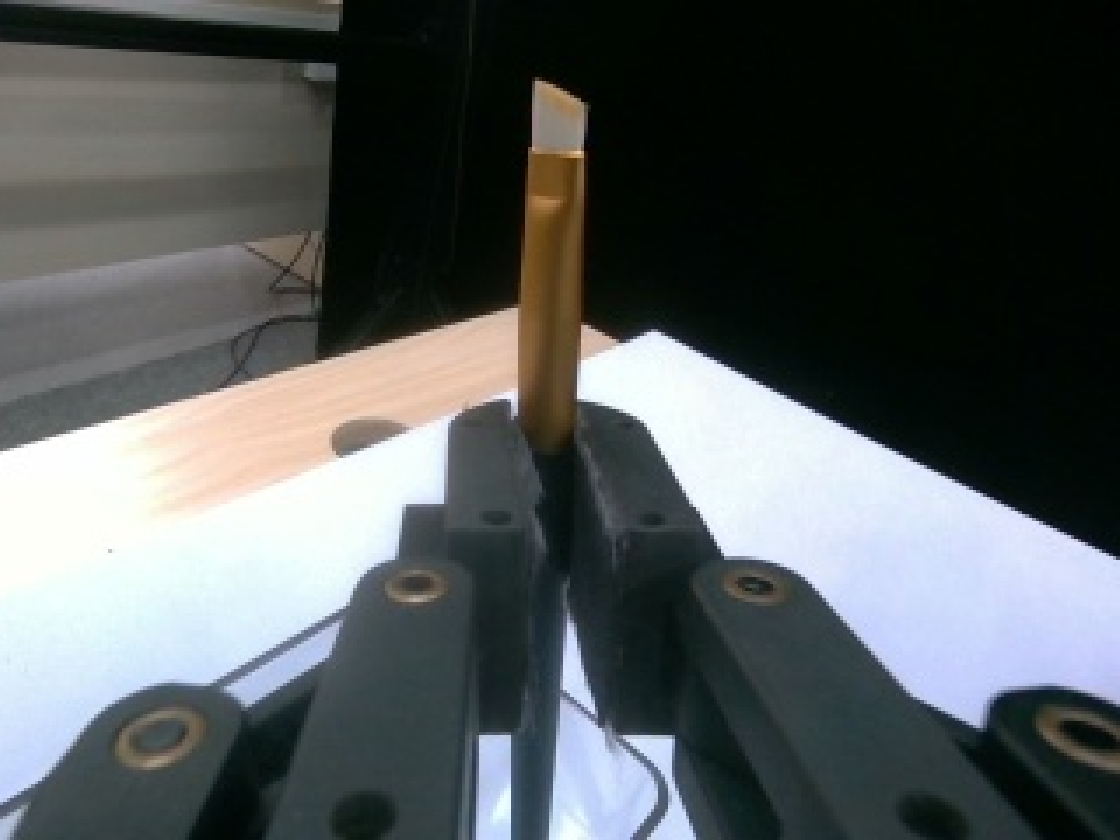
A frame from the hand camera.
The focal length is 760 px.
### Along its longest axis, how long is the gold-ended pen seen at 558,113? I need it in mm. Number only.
46

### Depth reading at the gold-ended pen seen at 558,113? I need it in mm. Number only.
93

